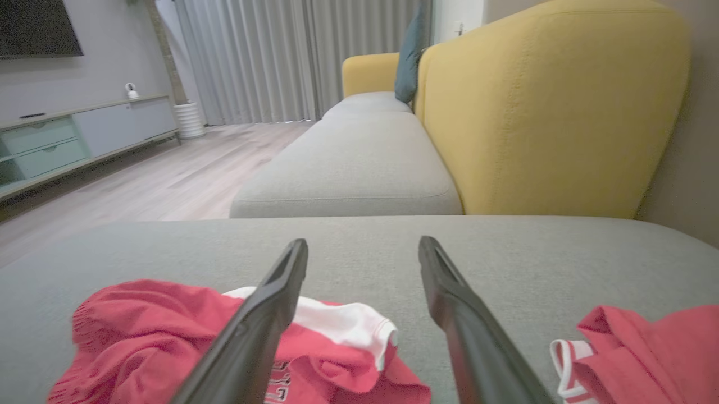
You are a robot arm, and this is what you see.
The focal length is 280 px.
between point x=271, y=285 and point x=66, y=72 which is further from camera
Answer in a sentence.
Depth comparison of point x=271, y=285 and point x=66, y=72: the farther is point x=66, y=72.

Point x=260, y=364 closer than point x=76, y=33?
Yes.

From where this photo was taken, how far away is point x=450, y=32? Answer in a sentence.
From the look of it, point x=450, y=32 is 2112 mm from the camera.

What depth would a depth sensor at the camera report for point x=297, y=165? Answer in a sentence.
From the look of it, point x=297, y=165 is 744 mm from the camera.

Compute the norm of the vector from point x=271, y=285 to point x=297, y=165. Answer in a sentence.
In the real scene, point x=271, y=285 and point x=297, y=165 are separated by 698 mm, point to point.

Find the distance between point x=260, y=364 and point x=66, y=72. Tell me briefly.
Point x=260, y=364 and point x=66, y=72 are 3303 mm apart.

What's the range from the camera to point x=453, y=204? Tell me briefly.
The depth of point x=453, y=204 is 629 mm.

